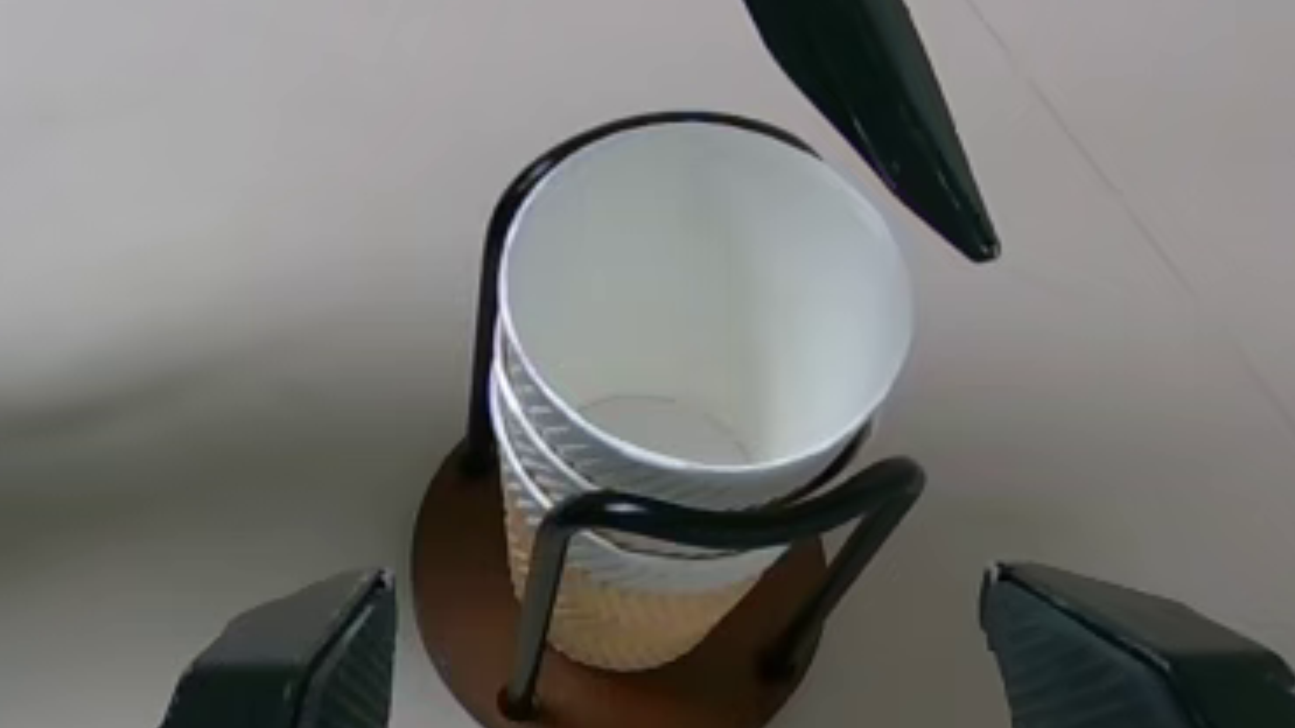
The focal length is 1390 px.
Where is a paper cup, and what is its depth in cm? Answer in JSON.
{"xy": [708, 295], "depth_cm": 26.7}
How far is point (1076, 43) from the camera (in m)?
0.43
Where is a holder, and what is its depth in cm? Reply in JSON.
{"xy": [691, 712], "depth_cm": 31.8}
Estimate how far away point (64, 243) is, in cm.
38.1
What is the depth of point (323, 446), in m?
0.36
